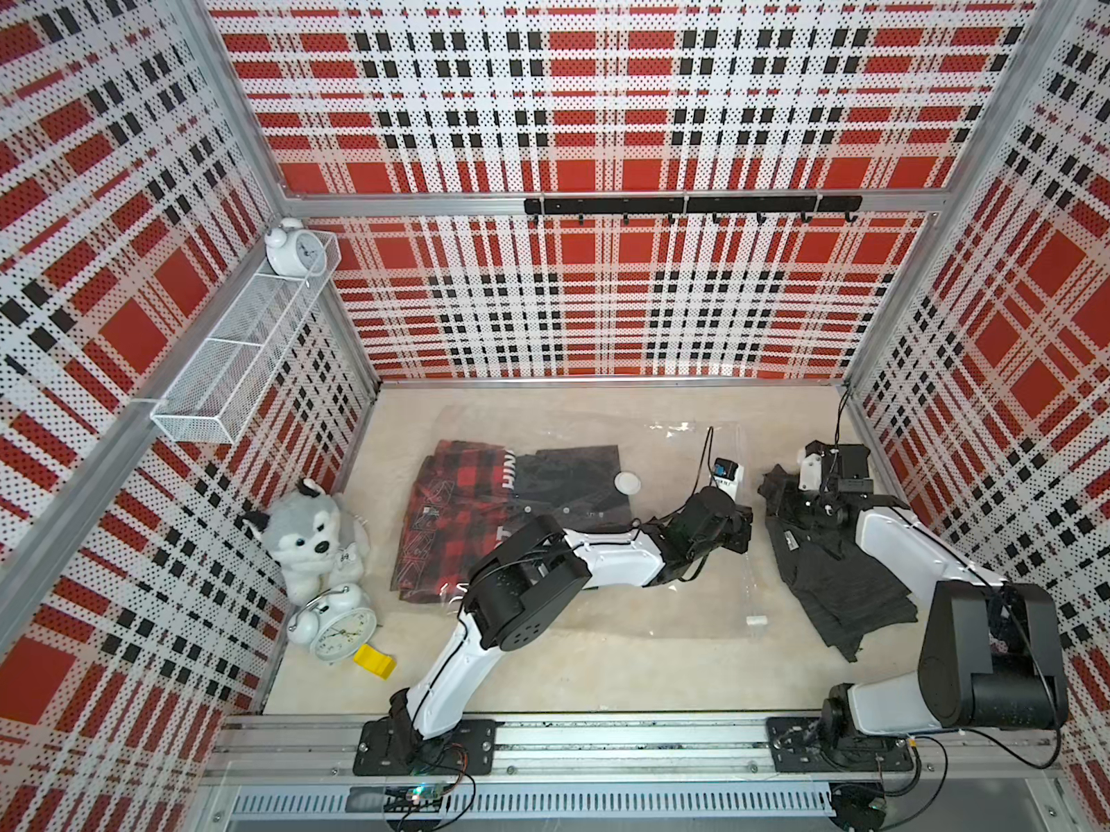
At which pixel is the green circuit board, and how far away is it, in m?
(424, 797), 0.708 m
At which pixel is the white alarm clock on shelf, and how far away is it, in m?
(291, 249), 0.810 m
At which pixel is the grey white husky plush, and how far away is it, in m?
(317, 543), 0.784 m
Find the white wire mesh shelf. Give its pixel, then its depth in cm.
(211, 400), 69.3 cm
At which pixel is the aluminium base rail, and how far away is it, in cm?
(547, 771), 74.5 cm
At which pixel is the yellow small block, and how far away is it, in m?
(383, 665), 0.808 m
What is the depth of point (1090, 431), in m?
0.684
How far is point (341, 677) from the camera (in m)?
0.819
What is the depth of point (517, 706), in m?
0.793
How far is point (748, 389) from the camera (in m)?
1.241
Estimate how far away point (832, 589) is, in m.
0.871
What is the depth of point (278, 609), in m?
0.909
